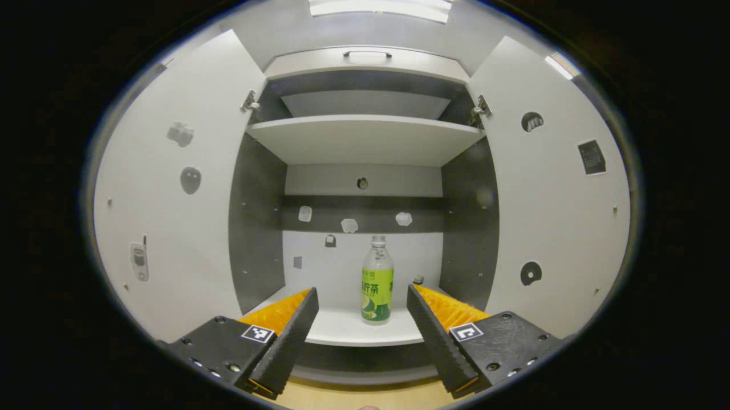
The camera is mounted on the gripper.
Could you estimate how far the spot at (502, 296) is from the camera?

approximately 0.196 m

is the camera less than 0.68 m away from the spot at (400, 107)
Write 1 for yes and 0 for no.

1

